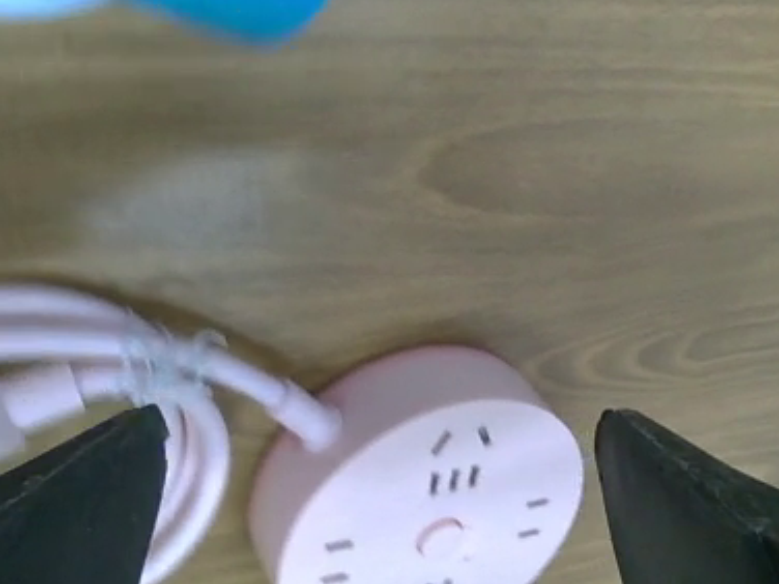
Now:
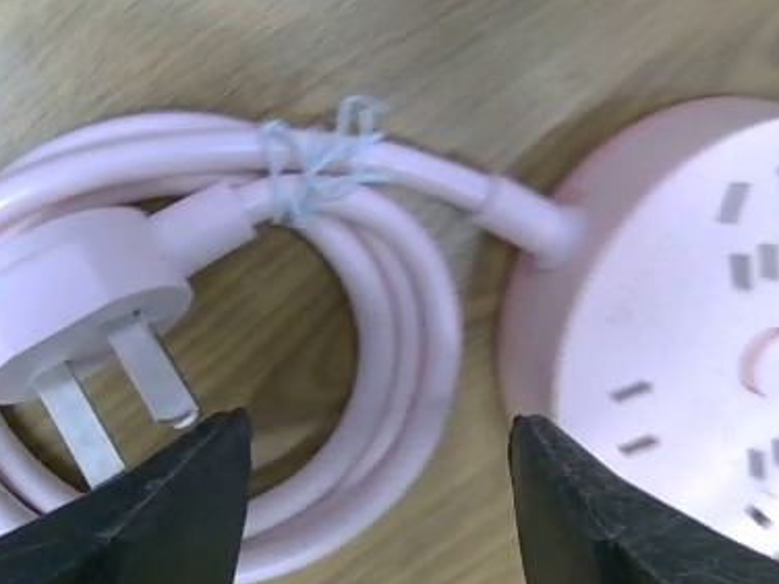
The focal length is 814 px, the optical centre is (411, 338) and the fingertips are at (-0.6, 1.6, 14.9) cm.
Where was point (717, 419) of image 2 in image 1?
[393, 568]
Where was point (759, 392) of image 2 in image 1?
[425, 555]
